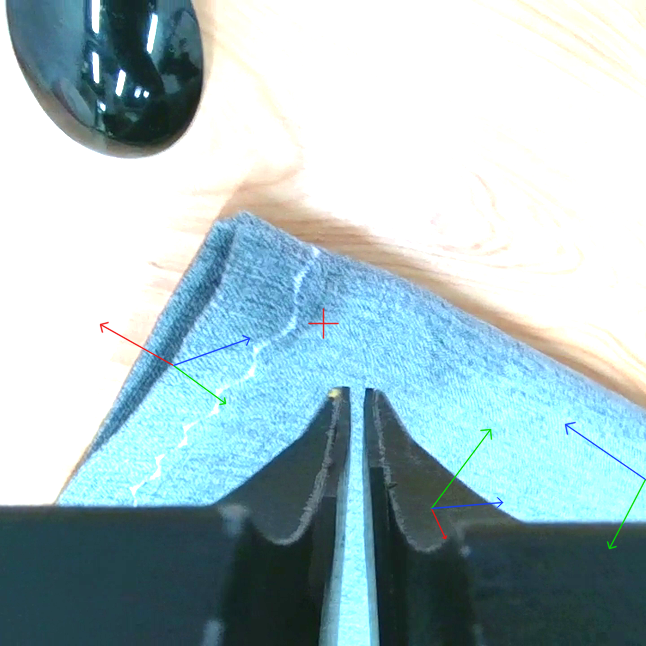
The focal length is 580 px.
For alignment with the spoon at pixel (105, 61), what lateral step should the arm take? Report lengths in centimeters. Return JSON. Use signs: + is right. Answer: {"right_cm": -5.4}
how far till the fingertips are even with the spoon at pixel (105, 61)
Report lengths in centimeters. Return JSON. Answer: {"answer_cm": 4.1}
